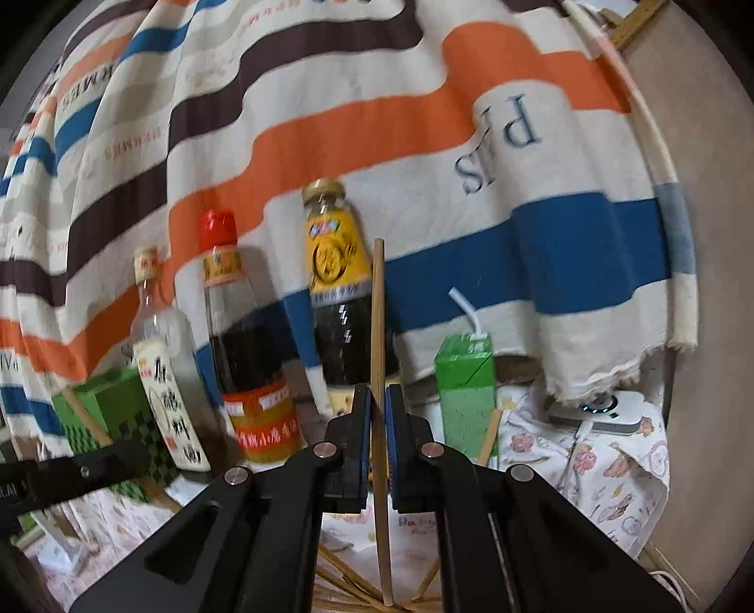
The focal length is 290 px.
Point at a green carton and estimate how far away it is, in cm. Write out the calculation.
Pixel: (467, 392)
Endpoints: (434, 377), (496, 374)
Apparent span = sqrt((496 - 434)**2 + (377 - 374)**2) = 62 px
True span ~ 4.2 cm
Distance from the camera = focal length * true span / apparent span = 290 * 4.2 / 62 = 19.6 cm
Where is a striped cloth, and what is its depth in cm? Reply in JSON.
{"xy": [330, 118], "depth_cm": 19.7}
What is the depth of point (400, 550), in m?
0.188
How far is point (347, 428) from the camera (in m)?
0.092
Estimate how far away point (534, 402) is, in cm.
25.5
